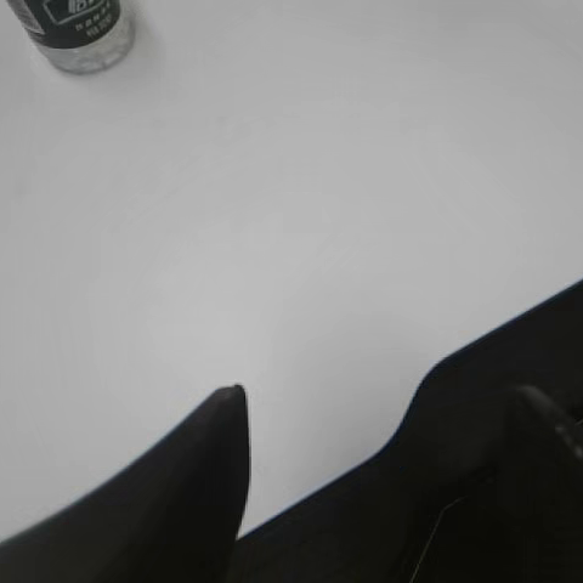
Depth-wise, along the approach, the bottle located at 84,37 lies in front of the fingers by 28.2 centimeters.
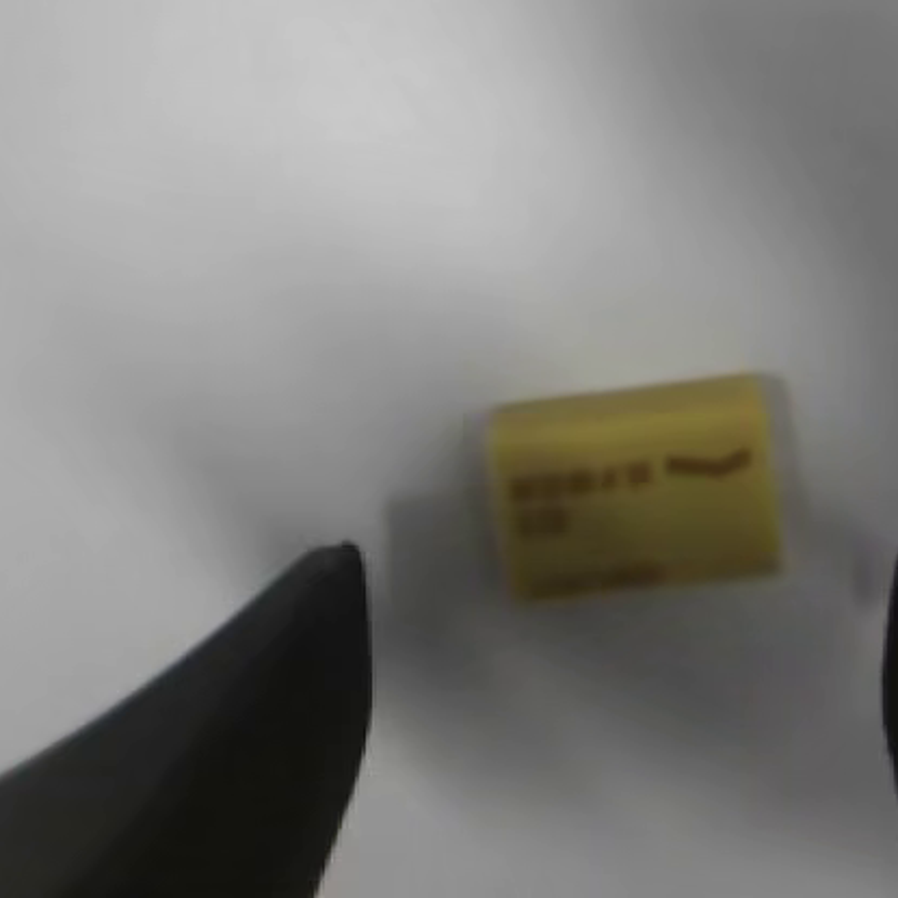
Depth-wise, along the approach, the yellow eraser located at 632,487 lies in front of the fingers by 0.7 centimeters.
